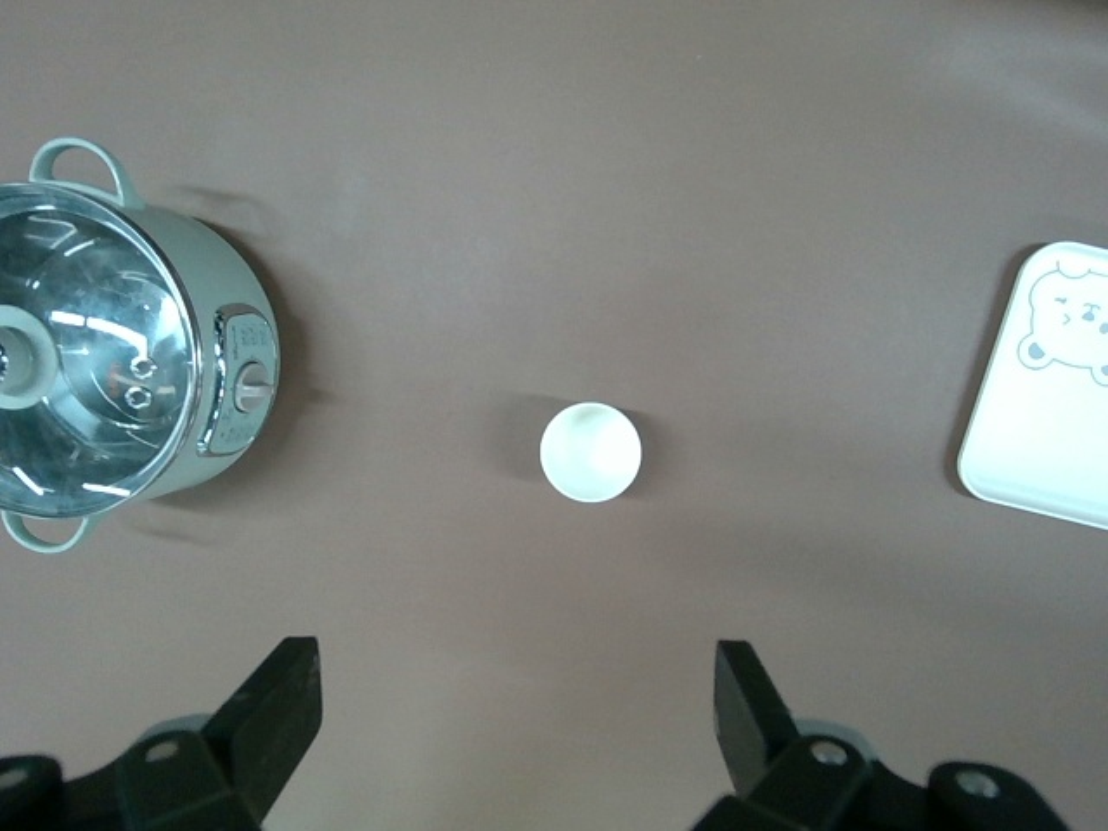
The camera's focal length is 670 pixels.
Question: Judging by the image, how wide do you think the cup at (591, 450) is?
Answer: ~3.0 in

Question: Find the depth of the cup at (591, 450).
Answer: ~20.7 in

